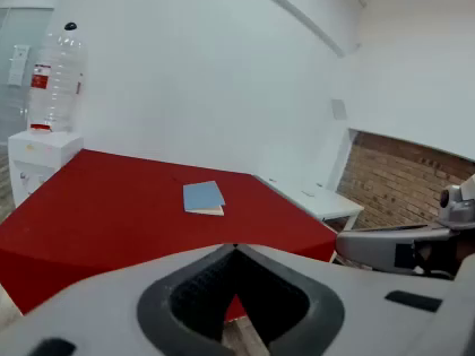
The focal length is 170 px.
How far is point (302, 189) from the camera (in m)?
1.330
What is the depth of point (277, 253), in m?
0.094
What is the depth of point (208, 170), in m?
1.144
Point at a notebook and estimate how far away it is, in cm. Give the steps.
Location: (204, 198)
Edges: (183, 198), (223, 198)
Apparent span = 223 - 183 = 40 px
Actual span ~ 16.0 cm
Depth = focal length * actual span / apparent span = 170 * 16.0 / 40 = 68.0 cm
